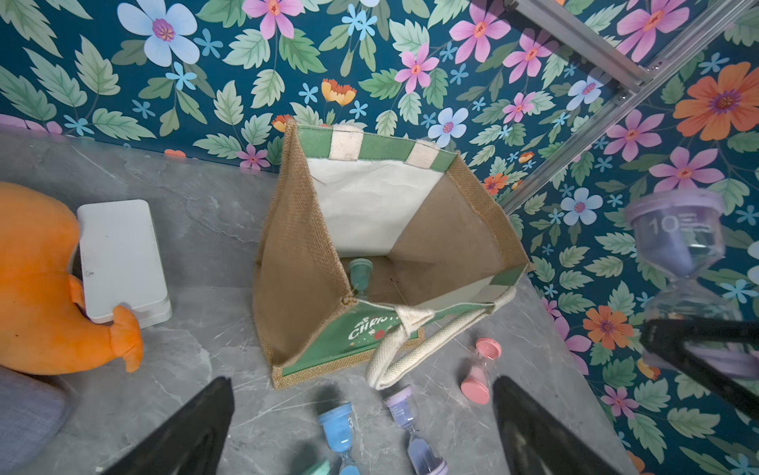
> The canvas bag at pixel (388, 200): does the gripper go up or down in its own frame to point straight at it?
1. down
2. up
1. down
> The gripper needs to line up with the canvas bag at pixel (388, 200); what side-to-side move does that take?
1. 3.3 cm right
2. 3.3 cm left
1. 3.3 cm right
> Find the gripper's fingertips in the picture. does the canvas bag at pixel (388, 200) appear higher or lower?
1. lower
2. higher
2. higher
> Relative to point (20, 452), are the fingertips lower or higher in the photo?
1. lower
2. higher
2. higher
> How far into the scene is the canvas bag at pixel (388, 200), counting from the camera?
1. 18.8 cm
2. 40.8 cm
2. 40.8 cm
